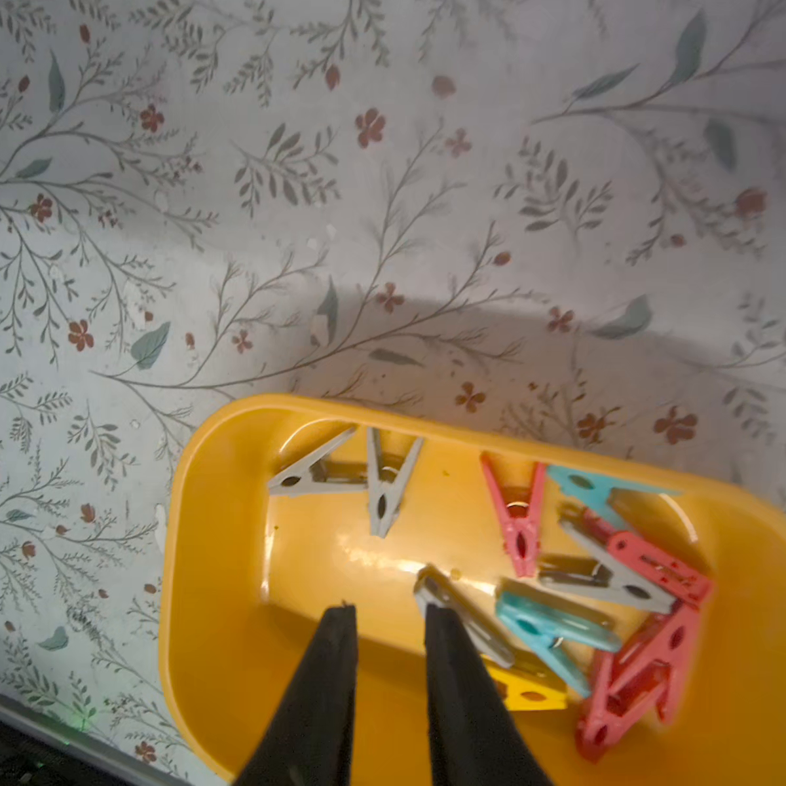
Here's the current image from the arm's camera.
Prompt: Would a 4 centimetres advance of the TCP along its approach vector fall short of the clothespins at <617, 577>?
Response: yes

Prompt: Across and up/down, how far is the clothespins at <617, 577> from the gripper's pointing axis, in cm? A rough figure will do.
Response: Go 10 centimetres to the right and 8 centimetres down.

